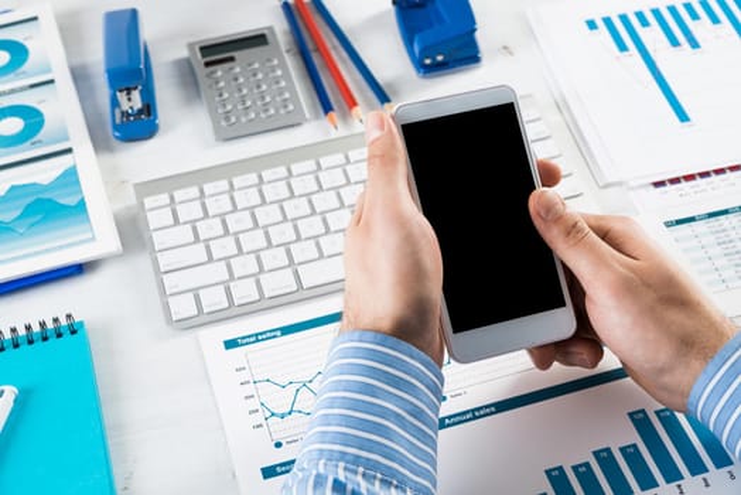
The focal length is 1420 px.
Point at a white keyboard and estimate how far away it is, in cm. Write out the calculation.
Pixel: (262, 228)
Edge pixels: (156, 266), (546, 130)
Span in the image = sqrt((546 - 156)^2 + (266 - 130)^2) = 413 px
Physical span: about 26.3 cm
Distance = focal length * physical span / span in the image = 1420 * 26.3 / 413 = 90.4 cm
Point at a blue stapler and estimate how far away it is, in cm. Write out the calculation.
Pixel: (129, 77)
Edge pixels: (119, 10), (137, 139)
Span in the image = sqrt((137 - 119)^2 + (139 - 10)^2) = 130 px
Physical span: about 8.9 cm
Distance = focal length * physical span / span in the image = 1420 * 8.9 / 130 = 97.2 cm
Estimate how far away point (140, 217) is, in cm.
91.7
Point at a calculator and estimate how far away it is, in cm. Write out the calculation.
Pixel: (246, 82)
Edge pixels: (208, 38), (283, 126)
Span in the image = sqrt((283 - 208)^2 + (126 - 38)^2) = 116 px
Physical span: about 7.9 cm
Distance = focal length * physical span / span in the image = 1420 * 7.9 / 116 = 96.7 cm
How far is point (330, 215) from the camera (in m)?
0.91
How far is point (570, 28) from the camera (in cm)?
101.9
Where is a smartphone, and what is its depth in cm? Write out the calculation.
Pixel: (484, 222)
Edge pixels: (450, 95), (515, 350)
Span in the image = sqrt((515 - 450)^2 + (350 - 95)^2) = 263 px
Physical span: about 15.2 cm
Distance = focal length * physical span / span in the image = 1420 * 15.2 / 263 = 82.1 cm
